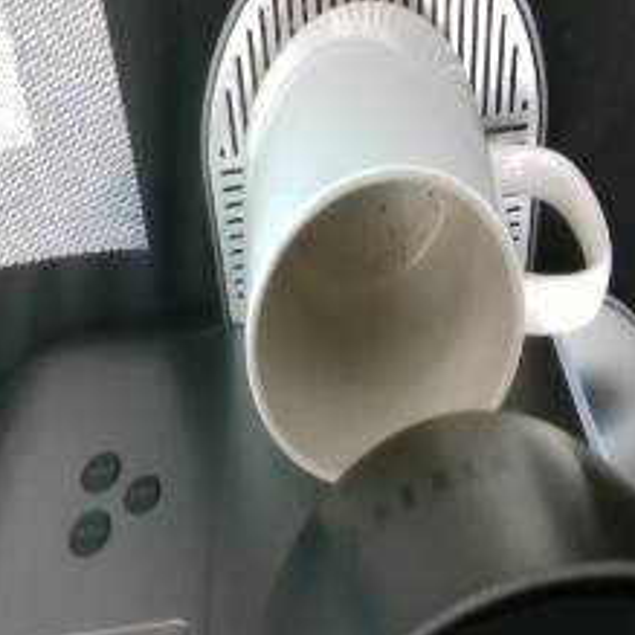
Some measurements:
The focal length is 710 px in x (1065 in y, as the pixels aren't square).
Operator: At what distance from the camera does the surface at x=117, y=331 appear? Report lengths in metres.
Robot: 0.355 m from the camera.
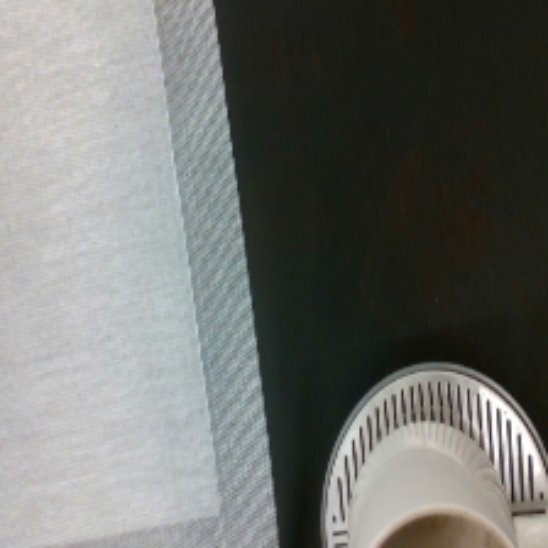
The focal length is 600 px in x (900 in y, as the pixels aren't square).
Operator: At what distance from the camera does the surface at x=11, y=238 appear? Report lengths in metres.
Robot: 0.445 m from the camera.
